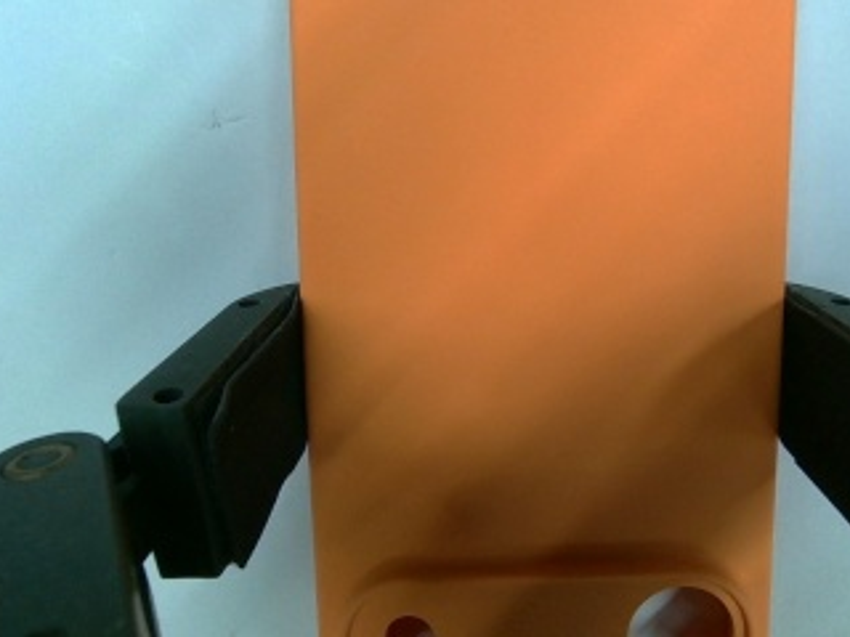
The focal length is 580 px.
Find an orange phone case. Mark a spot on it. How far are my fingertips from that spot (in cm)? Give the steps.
Where the fingertips would meet: at (553, 329), depth ≈ 11.2 cm
Orange phone case: at (543, 139), depth ≈ 8.0 cm
Ahead = object depth - fingertip depth = 8.0 - 11.2 = -3.2 cm
Right of the fingertips ≈ -0.4 cm
Down from the fingertips ≈ -2.7 cm
Distance = sqrt(ahead^2 + right^2 + down^2) = sqrt((-3.2)^2 + (-0.4)^2 + (-2.7)^2) = 4.2 cm
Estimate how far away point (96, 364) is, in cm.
10.1
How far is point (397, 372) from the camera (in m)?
0.084
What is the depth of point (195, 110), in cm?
9.6
